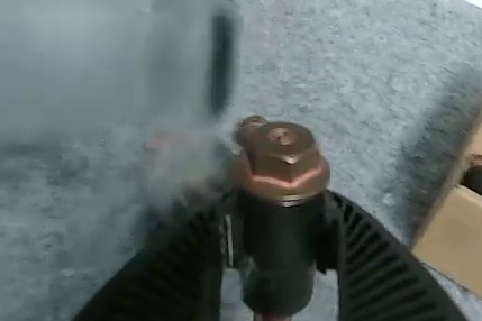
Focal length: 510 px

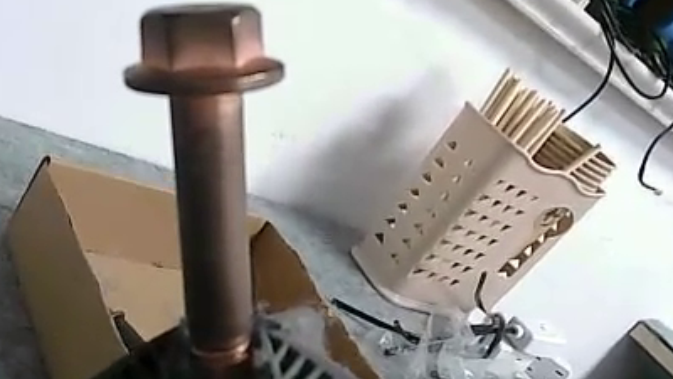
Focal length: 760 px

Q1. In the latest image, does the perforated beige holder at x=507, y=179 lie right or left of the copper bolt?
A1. right

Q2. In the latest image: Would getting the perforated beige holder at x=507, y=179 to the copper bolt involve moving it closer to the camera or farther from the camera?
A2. closer

